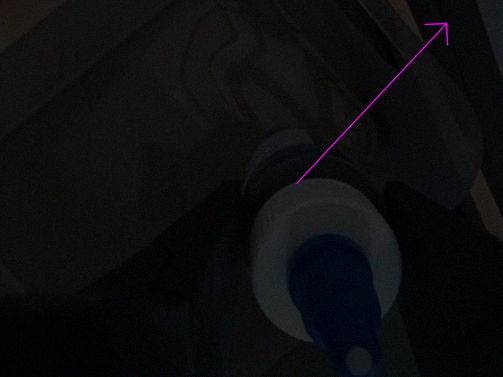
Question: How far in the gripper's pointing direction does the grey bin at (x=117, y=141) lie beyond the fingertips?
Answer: Looks like 4.2 inches.

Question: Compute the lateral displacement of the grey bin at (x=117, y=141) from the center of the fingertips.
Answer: Roughly 3.3 inches to the left.

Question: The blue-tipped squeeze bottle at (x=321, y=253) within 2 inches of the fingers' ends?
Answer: Yes.

